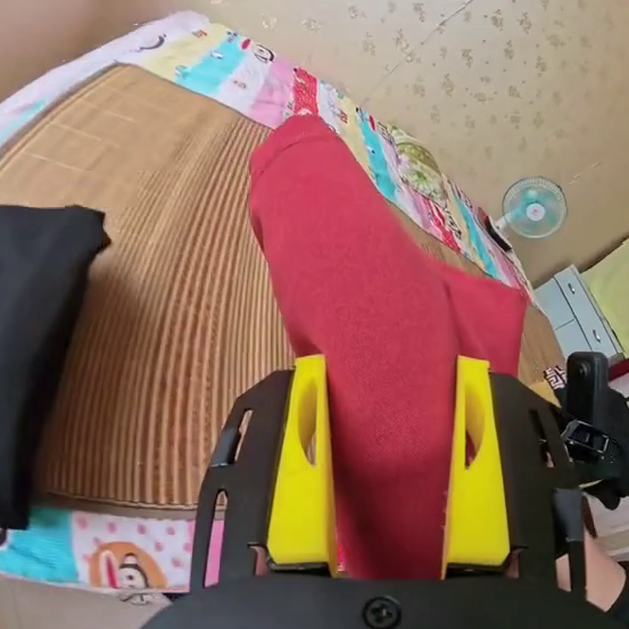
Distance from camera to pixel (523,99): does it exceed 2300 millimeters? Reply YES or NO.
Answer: NO
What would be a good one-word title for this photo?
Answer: Laundry
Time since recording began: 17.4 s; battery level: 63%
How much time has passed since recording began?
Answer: 17.4 seconds
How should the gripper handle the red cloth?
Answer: Grip it gently but firmly and lift it slowly so it doesn't slip out or snag.
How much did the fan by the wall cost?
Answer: The photo can't show what the fan cost.
